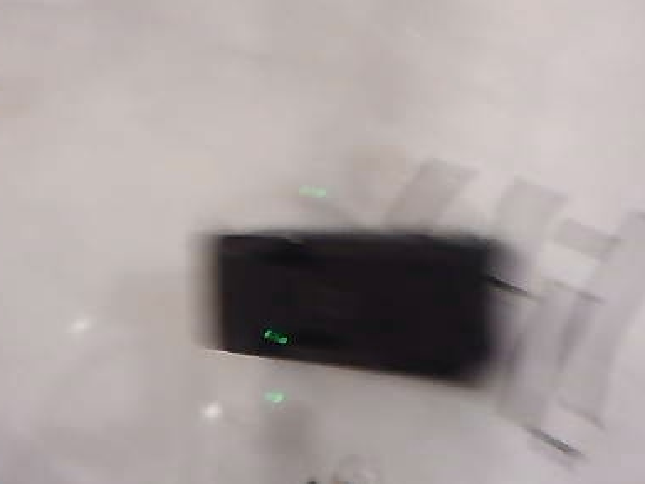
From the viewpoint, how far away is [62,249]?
0.41 m

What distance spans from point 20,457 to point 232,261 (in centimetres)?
19.1

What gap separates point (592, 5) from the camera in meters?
0.25

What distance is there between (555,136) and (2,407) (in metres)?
0.34

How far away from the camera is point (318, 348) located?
1.048 ft

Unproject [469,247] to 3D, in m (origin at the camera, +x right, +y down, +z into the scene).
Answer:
(0.055, 0.002, 0.284)

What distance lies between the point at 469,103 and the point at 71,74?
8.41 inches

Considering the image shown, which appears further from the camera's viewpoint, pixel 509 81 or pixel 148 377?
pixel 148 377

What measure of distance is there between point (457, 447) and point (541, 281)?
0.07 meters

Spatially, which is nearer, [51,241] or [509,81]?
[509,81]

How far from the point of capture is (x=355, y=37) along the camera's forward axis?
301 mm

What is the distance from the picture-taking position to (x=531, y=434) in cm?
27.6

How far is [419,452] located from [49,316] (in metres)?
0.22

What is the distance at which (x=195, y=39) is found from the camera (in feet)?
1.14

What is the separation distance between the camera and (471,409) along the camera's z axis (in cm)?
28.9

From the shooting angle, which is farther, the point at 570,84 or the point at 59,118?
the point at 59,118

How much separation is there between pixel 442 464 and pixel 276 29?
0.621 feet

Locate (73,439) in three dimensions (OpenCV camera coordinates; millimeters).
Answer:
(-128, 101, 414)

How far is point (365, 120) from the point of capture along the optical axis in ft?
0.99

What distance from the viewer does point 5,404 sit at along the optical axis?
1.442 feet

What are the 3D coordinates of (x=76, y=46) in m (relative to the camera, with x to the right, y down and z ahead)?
(-0.121, -0.097, 0.388)
